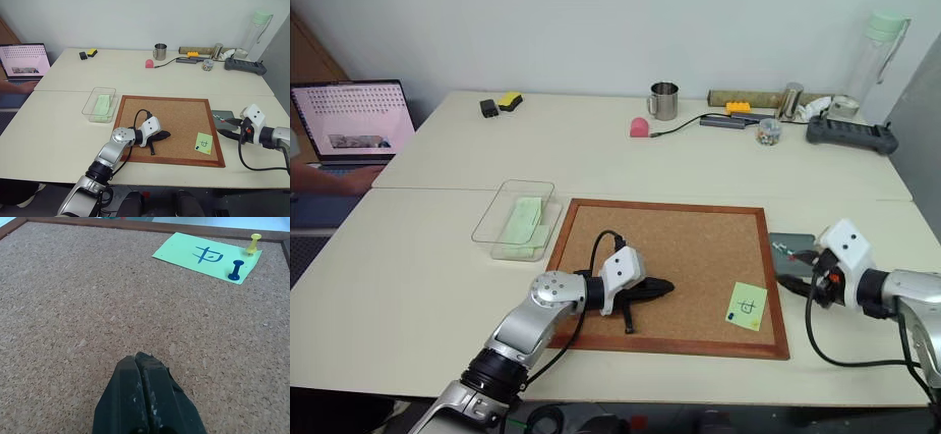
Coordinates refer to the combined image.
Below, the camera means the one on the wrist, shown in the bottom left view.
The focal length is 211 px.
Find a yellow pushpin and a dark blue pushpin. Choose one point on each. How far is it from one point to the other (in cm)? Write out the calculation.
Yellow pushpin: pixel (253, 243), depth: about 15.9 cm
Dark blue pushpin: pixel (236, 270), depth: about 14.7 cm
Difference in the image plane: about 3.3 cm
Depth difference = 15.9 - 14.7 = 1.2 cm
Straight-line distance = sqrt(difference in the image plane^2 + depth difference^2) = sqrt(3.3^2 + 1.2^2) = 3.5 cm
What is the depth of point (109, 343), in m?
0.117
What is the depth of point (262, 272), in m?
0.154
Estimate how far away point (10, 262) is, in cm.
18.1
